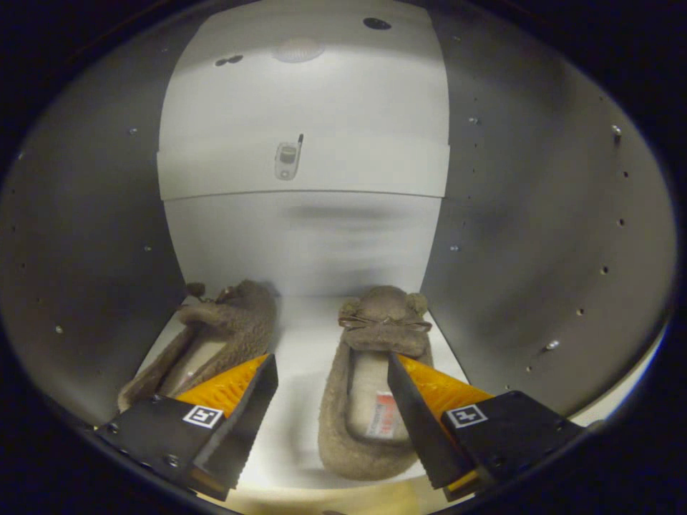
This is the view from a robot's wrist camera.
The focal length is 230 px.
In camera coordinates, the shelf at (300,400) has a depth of 15.4 cm.
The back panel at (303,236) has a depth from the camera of 27.1 cm.
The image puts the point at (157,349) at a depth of 18.0 cm.
